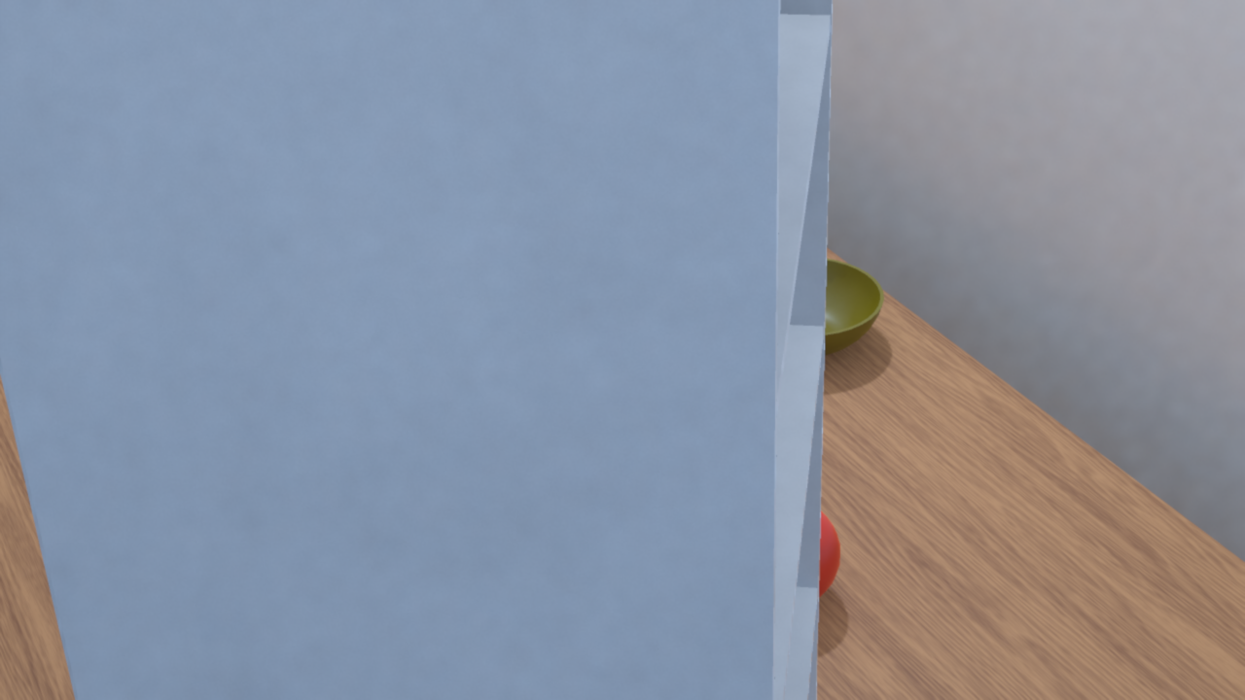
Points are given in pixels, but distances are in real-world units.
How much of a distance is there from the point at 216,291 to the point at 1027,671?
806 mm

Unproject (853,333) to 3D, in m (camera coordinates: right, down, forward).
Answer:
(0.186, -0.013, 1.607)

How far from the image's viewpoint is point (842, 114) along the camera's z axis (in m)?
1.955

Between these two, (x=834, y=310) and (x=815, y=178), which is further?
(x=834, y=310)

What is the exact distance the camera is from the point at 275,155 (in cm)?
60.9

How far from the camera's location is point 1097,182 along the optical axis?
1.622 metres

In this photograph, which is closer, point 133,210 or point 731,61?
point 731,61

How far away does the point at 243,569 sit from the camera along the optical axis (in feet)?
2.288

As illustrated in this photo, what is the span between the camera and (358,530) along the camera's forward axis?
681mm

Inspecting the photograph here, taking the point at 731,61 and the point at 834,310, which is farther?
the point at 834,310

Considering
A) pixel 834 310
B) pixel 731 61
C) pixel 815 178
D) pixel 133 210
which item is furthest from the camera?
pixel 834 310

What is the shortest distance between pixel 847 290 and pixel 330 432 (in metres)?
1.073

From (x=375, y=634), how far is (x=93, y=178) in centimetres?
19.1

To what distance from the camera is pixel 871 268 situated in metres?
1.986

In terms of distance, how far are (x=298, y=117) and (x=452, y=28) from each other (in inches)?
2.29

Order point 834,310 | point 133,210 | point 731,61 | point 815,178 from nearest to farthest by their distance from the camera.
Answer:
point 731,61 < point 133,210 < point 815,178 < point 834,310

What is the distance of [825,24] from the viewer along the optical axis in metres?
0.918

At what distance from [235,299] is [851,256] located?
142.2 centimetres

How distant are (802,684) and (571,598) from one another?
14.88 inches

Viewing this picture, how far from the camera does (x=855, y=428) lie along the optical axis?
155.3 cm

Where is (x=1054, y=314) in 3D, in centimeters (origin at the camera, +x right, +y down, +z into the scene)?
(37.5, -3.1, 172.5)

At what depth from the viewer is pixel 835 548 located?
1343 millimetres

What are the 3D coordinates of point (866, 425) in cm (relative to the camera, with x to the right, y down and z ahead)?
(19.0, 5.9, 155.6)
